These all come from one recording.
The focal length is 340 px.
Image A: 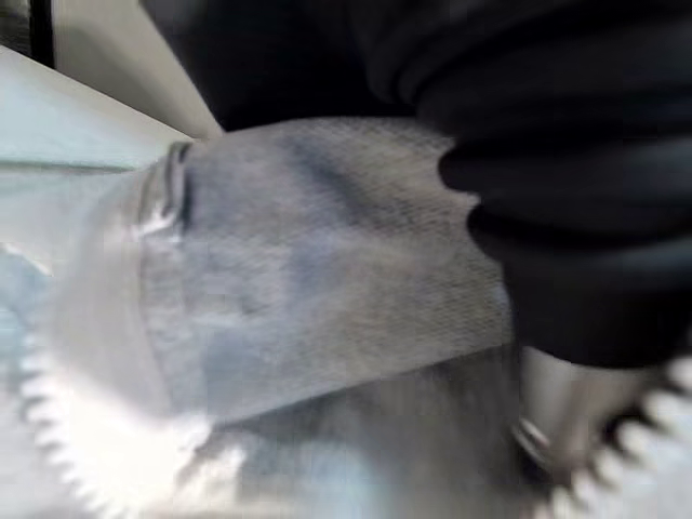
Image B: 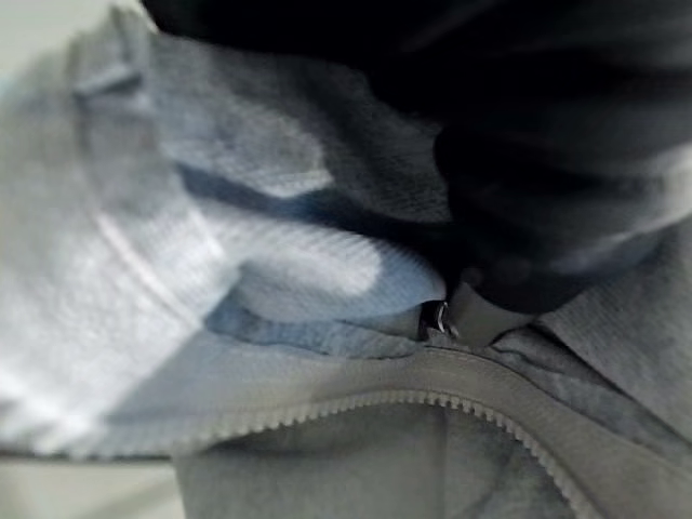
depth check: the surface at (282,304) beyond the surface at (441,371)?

no

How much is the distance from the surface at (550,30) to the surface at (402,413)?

approximately 10.7 centimetres

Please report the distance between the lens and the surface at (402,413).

approximately 11.6 centimetres

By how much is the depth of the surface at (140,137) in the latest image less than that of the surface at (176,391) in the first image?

4.6 centimetres

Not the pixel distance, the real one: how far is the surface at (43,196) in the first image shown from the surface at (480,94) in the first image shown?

approximately 17.8 centimetres

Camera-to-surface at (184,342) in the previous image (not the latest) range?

approximately 10.4 centimetres

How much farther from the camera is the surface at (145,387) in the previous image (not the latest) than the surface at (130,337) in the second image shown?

4.6 centimetres

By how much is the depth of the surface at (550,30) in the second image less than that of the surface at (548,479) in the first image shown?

4.2 centimetres

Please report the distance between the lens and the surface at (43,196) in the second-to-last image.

approximately 14.6 centimetres

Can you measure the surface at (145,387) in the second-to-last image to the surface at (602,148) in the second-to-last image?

approximately 13.0 centimetres

